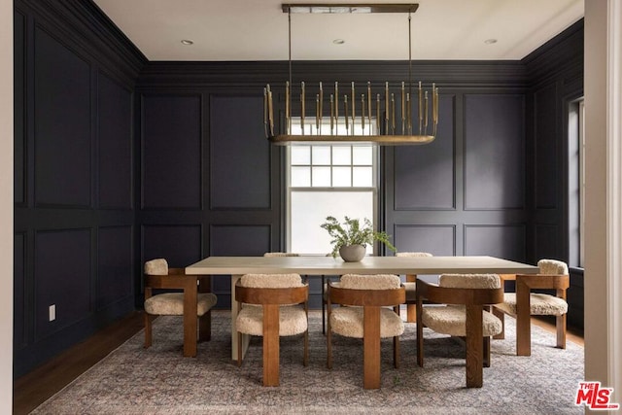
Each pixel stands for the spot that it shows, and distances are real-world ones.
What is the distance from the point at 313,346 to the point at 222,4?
3237mm

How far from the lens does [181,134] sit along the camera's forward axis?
18.4 feet

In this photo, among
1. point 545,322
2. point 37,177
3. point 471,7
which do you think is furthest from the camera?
point 545,322

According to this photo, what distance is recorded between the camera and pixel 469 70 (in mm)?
5590

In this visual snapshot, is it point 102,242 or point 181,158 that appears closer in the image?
point 102,242

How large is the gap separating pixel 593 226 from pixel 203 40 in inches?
170

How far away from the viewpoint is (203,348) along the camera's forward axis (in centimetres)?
387

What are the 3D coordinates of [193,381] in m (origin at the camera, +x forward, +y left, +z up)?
(3.11, 0.84, -1.25)

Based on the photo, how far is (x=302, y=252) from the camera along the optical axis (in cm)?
574

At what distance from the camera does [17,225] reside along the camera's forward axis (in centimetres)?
317

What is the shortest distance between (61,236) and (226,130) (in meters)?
2.46

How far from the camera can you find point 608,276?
5.48ft

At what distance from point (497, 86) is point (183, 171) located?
425cm

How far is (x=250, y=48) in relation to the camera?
5047 millimetres

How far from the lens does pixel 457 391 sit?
294 cm

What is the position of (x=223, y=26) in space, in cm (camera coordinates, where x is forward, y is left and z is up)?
(445, 91, 186)

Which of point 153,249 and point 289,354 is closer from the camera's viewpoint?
point 289,354

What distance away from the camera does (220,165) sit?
18.4 feet

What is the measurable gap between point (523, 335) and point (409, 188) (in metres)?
2.45

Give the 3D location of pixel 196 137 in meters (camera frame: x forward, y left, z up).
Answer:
(5.61, 1.48, 0.91)

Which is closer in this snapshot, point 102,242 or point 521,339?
point 521,339

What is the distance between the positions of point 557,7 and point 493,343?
3.21 m

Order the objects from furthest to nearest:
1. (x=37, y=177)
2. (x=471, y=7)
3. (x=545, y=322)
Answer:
(x=545, y=322)
(x=471, y=7)
(x=37, y=177)
